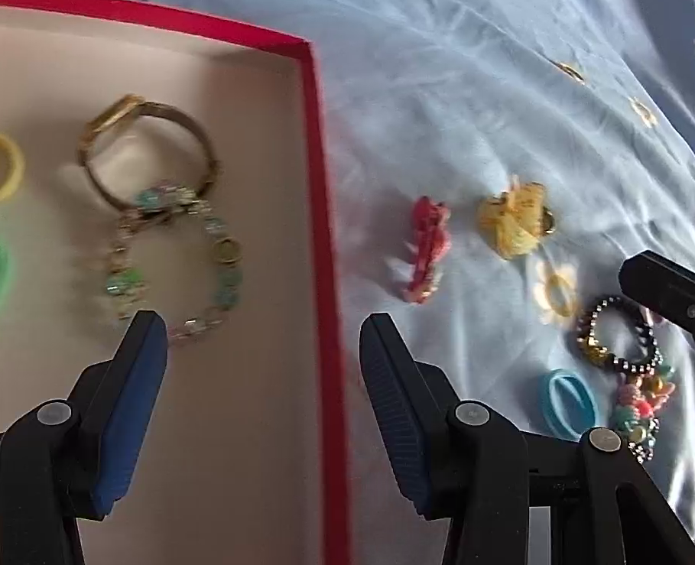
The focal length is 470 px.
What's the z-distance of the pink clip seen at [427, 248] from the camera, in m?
That's 0.222 meters.
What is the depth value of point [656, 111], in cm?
45.2 centimeters or so.
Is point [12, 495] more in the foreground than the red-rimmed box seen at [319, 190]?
yes
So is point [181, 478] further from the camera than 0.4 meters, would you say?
no
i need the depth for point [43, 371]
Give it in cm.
Around 14.1 centimeters.
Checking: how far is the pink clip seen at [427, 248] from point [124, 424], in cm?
approx 17.0 centimeters
